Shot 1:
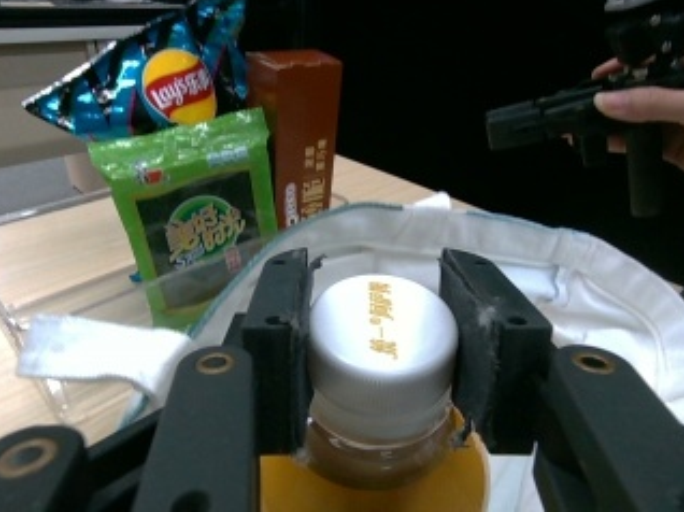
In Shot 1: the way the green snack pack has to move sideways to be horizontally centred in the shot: right.
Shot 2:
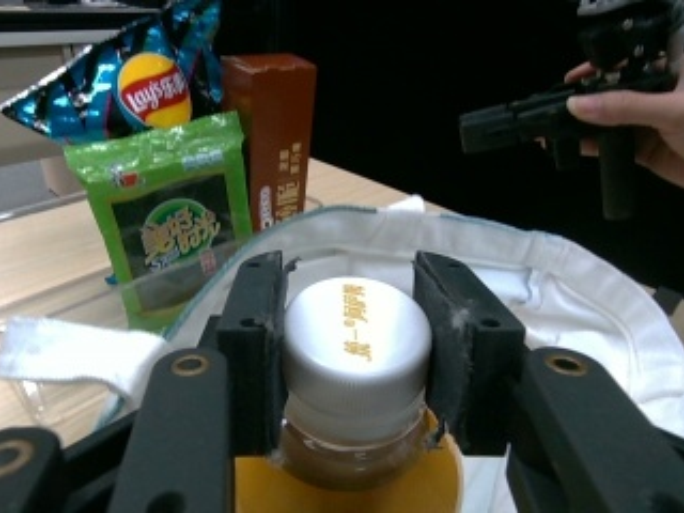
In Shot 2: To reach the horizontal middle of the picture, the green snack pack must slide right.
